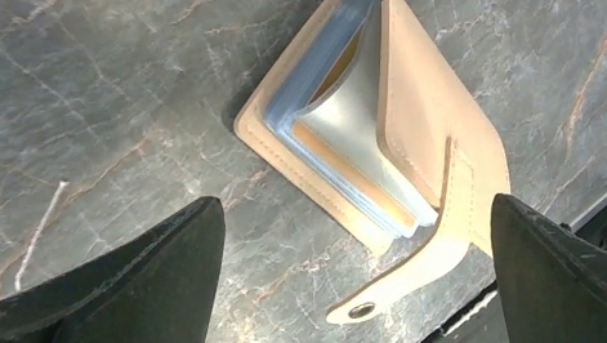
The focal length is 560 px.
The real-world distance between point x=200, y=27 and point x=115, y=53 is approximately 2.7 cm.
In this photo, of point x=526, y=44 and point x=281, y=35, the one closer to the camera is point x=281, y=35.
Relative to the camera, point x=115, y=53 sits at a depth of 16.7 cm.
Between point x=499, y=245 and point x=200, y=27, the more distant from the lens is point x=200, y=27.
